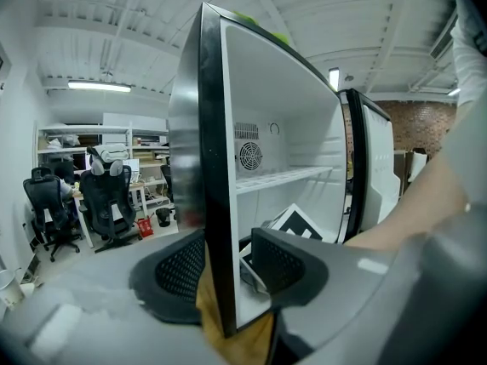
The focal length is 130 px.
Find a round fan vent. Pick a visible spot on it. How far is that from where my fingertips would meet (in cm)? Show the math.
Where the fingertips would meet: pixel (235, 223), depth: about 11.0 cm
Round fan vent: pixel (249, 155), depth: about 36.0 cm
Ahead = object depth - fingertip depth = 36.0 - 11.0 = 25.0 cm
Right of the fingertips: about 5.4 cm
Down from the fingertips: about -8.0 cm
Straight-line distance = sqrt(ahead^2 + right^2 + down^2) = sqrt(25.0^2 + 5.4^2 + (-8.0)^2) = 26.8 cm
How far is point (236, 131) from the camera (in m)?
0.354
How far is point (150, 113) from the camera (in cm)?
319.7
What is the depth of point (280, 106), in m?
0.339
